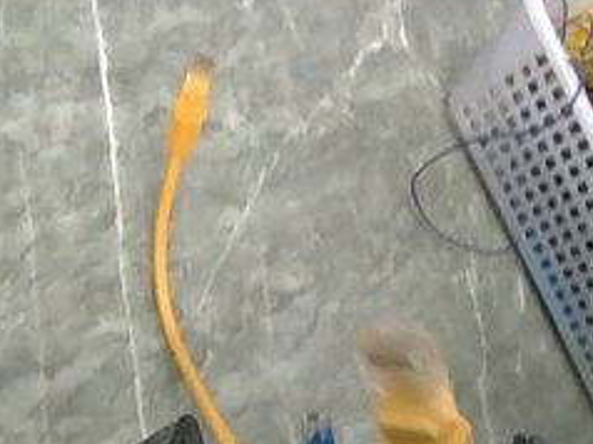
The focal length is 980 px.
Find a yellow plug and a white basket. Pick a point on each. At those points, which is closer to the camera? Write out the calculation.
Yellow plug: pixel (427, 440), depth ≈ 15.3 cm
White basket: pixel (541, 155), depth ≈ 55.6 cm
Depths: 15.3 < 55.6
Answer: yellow plug
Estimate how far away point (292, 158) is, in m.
0.503
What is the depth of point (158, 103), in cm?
45.1
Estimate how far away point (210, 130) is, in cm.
47.0
